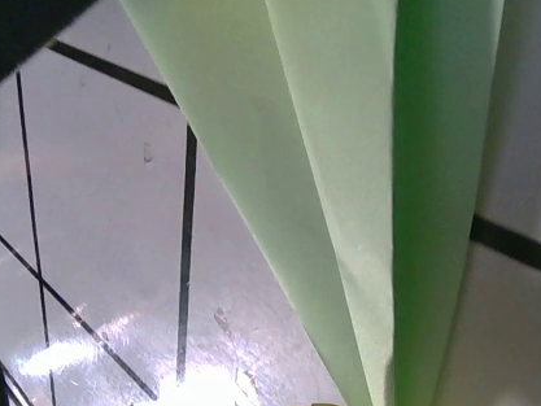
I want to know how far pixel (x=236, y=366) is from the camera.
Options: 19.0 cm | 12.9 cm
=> 12.9 cm
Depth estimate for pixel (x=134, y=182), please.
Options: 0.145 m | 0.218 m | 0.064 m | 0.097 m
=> 0.145 m
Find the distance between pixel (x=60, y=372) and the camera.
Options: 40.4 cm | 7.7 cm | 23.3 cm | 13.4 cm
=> 23.3 cm
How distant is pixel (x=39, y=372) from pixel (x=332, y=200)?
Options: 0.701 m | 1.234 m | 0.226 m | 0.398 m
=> 0.226 m
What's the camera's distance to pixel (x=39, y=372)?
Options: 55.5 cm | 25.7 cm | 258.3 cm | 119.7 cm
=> 25.7 cm
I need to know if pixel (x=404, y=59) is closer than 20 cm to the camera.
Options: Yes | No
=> Yes
